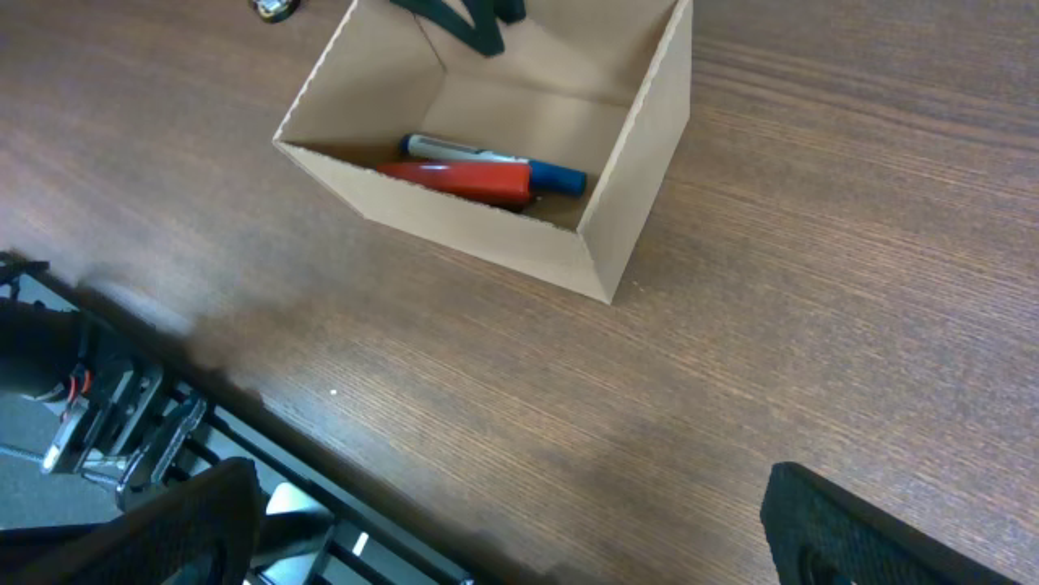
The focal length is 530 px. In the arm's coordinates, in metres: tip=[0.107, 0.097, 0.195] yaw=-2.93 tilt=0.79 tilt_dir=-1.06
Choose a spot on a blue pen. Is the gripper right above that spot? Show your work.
Blue pen: pixel (560, 179)
Spot straight below the gripper: (622, 472)
Gap right in the picture ~ -0.029 m
Gap up in the picture ~ 0.176 m
Picture right, in the arm's axes = (cos(yaw), sin(yaw)) = (cos(-2.93), sin(-2.93)) = (-0.978, -0.210)
Picture up, in the arm's axes = (-sin(yaw), cos(yaw)) = (0.210, -0.978)
Move = gap right * picture right + gap up * picture up = -0.029 * (-0.978, -0.210) + 0.176 * (0.210, -0.978) = (0.065, -0.166) m
Goal = tip + move = (0.107, 0.097) + (0.065, -0.166) = (0.172, -0.069) m
Distance to move = sqrt(0.065**2 + (-0.166)**2) = 0.178 m
Lined up (within 0.02 m)? 0.178 >= 0.02, so no
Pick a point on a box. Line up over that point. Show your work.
Box: pixel (575, 103)
Spot straight below the gripper: (622, 472)
Gap right in the picture ~ -0.020 m
Gap up in the picture ~ 0.242 m
Picture right, in the arm's axes = (cos(yaw), sin(yaw)) = (cos(-2.93), sin(-2.93)) = (-0.978, -0.210)
Picture up, in the arm's axes = (-sin(yaw), cos(yaw)) = (0.210, -0.978)
Move = gap right * picture right + gap up * picture up = -0.020 * (-0.978, -0.210) + 0.242 * (0.210, -0.978) = (0.070, -0.232) m
Goal = tip + move = (0.107, 0.097) + (0.070, -0.232) = (0.177, -0.135) m
Distance to move = sqrt(0.070**2 + (-0.232)**2) = 0.242 m
Lined up to begin with (within 0.02 m)? 0.242 >= 0.02, so no
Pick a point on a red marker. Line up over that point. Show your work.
Red marker: pixel (492, 184)
Spot straight below the gripper: (622, 472)
Gap right in the picture ~ -0.067 m
Gap up in the picture ~ 0.167 m
Picture right, in the arm's axes = (cos(yaw), sin(yaw)) = (cos(-2.93), sin(-2.93)) = (-0.978, -0.210)
Picture up, in the arm's axes = (-sin(yaw), cos(yaw)) = (0.210, -0.978)
Move = gap right * picture right + gap up * picture up = -0.067 * (-0.978, -0.210) + 0.167 * (0.210, -0.978) = (0.101, -0.149) m
Goal = tip + move = (0.107, 0.097) + (0.101, -0.149) = (0.208, -0.052) m
Distance to move = sqrt(0.101**2 + (-0.149)**2) = 0.180 m
Lined up to begin with (within 0.02 m)? 0.180 >= 0.02, so no
